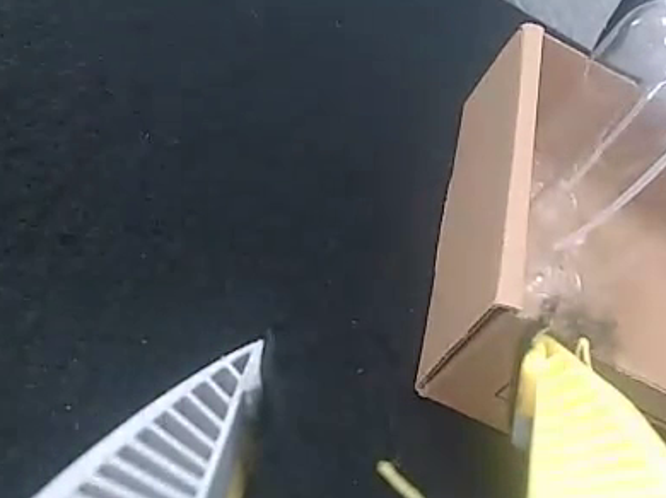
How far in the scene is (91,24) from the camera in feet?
0.86

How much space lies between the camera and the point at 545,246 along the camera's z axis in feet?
0.96

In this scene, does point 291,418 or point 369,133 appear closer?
point 291,418

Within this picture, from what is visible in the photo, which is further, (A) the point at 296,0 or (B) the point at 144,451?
(A) the point at 296,0

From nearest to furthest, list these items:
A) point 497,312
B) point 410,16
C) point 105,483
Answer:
point 105,483, point 497,312, point 410,16

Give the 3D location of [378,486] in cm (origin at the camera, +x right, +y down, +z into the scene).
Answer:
(1.2, 6.4, 21.2)

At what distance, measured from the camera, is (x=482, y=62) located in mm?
348

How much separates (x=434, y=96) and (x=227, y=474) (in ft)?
0.80

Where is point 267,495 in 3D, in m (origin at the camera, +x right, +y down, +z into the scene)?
(-0.016, 0.062, 0.199)

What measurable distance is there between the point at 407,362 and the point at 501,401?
0.099 ft

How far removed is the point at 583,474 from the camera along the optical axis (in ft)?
0.32

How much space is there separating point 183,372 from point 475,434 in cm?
9.0

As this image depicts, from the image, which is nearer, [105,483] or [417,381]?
[105,483]

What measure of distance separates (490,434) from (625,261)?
0.374 feet

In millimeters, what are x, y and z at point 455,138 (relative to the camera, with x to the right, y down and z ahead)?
(49, -44, 309)

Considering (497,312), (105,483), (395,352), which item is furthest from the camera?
(395,352)

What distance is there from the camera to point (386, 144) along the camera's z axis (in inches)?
11.41

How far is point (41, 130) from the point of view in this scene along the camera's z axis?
23.0cm

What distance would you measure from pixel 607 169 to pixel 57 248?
0.18 m

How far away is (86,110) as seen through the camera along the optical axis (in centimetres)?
24.1

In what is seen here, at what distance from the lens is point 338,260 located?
0.25m

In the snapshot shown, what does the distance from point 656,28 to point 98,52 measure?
0.597 feet

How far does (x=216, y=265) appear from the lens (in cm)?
22.9
